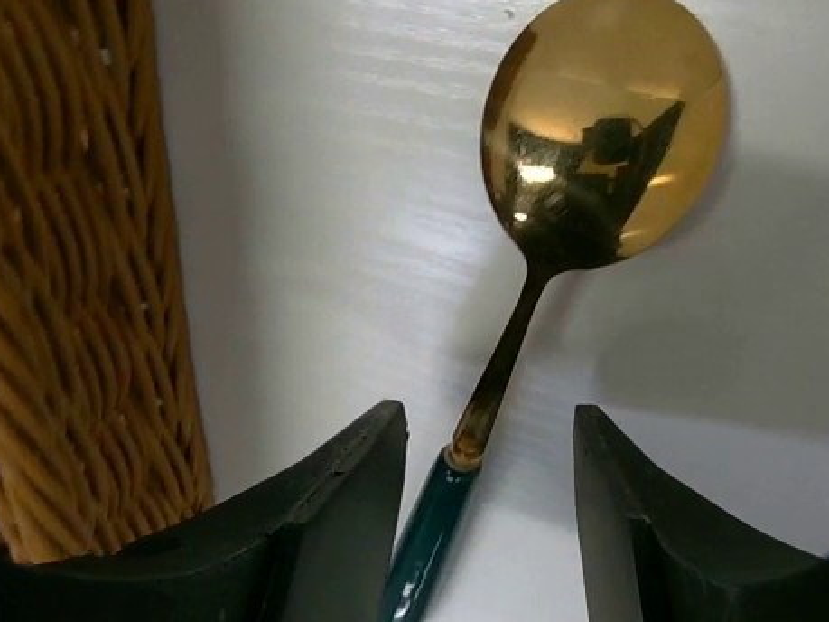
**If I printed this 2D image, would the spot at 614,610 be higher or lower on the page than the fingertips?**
lower

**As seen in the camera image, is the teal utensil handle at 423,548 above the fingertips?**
no

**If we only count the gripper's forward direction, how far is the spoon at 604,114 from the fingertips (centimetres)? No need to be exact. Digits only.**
2

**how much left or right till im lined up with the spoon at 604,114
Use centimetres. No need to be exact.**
2 right

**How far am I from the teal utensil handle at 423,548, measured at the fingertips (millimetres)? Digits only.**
52

